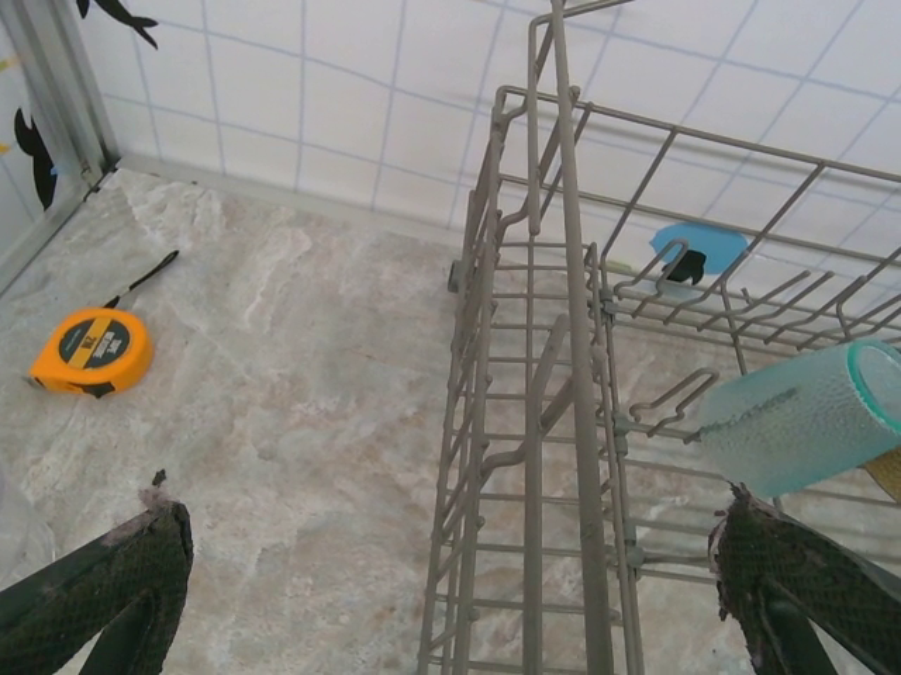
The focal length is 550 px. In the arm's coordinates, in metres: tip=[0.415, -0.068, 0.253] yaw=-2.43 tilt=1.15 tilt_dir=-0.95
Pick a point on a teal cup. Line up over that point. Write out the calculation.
Teal cup: at (796, 423)
Where the gripper would land: below the picture
Gap right in the picture: about 0.218 m
Gap up in the picture: about 0.115 m
Picture right, in the arm's axes = (cos(yaw), sin(yaw)) = (cos(-2.43), sin(-2.43)) = (-0.757, -0.653)
Picture up, in the arm's axes = (-sin(yaw), cos(yaw)) = (0.653, -0.757)
Move = gap right * picture right + gap up * picture up = 0.218 * (-0.757, -0.653) + 0.115 * (0.653, -0.757) = (-0.090, -0.229) m
New position = tip + move = (0.415, -0.068) + (-0.090, -0.229) = (0.325, -0.297) m
Distance to move = sqrt((-0.090)^2 + (-0.229)^2) = 0.246 m
Lined up before the move (within 0.02 m)? 0.246 >= 0.02, so no
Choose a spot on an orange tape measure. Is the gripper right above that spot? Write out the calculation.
Orange tape measure: at (92, 353)
Where the gripper would land: below the picture
Gap right in the picture: about -0.189 m
Gap up in the picture: about 0.174 m
Picture right, in the arm's axes = (cos(yaw), sin(yaw)) = (cos(-2.43), sin(-2.43)) = (-0.757, -0.653)
Picture up, in the arm's axes = (-sin(yaw), cos(yaw)) = (0.653, -0.757)
Move = gap right * picture right + gap up * picture up = -0.189 * (-0.757, -0.653) + 0.174 * (0.653, -0.757) = (0.257, -0.008) m
New position = tip + move = (0.415, -0.068) + (0.257, -0.008) = (0.672, -0.076) m
Distance to move = sqrt(0.257^2 + (-0.008)^2) = 0.257 m
Lined up (within 0.02 m)? 0.257 >= 0.02, so no
